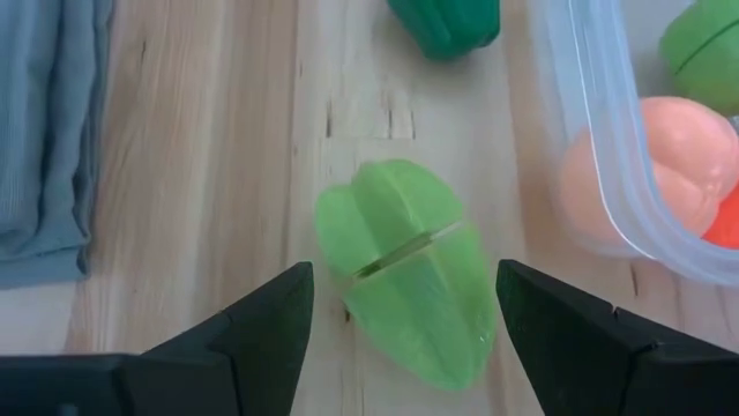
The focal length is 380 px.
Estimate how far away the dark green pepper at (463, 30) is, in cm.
15.5
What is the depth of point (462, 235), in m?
0.12
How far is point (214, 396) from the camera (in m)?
0.05
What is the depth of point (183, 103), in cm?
16.1
